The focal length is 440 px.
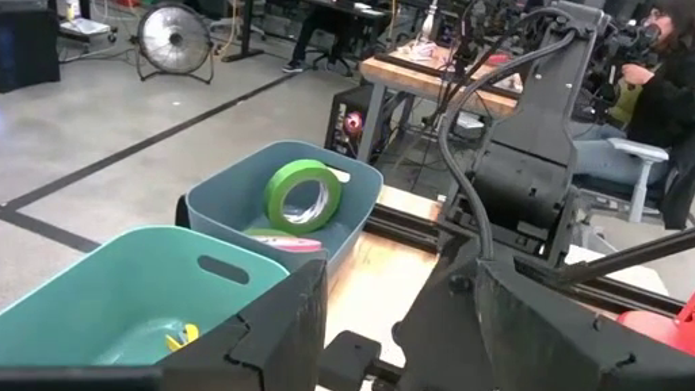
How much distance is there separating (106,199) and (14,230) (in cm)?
37.2

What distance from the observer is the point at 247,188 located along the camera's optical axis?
640 mm

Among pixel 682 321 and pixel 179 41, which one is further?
pixel 179 41

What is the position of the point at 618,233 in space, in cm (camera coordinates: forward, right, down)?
(265.2, 169.0, 23.6)

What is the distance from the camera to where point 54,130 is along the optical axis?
252.2 centimetres

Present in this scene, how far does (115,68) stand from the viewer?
11.721ft

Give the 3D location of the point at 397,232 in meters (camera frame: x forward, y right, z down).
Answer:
(0.732, 0.084, 0.061)

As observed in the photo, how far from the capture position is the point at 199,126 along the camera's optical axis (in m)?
2.905

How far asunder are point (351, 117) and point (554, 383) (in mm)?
2462

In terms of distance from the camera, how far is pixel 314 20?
13.597ft

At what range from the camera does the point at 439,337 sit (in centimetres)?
22.9

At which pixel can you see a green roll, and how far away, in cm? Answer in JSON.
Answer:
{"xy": [304, 195], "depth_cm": 70.4}

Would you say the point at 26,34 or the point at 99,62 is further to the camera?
the point at 99,62

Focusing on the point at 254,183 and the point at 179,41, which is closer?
the point at 254,183

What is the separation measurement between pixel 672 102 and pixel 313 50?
342.5 cm

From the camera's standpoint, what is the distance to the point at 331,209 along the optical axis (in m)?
0.695

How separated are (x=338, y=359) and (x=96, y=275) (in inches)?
9.59

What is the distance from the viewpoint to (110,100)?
3.013 m
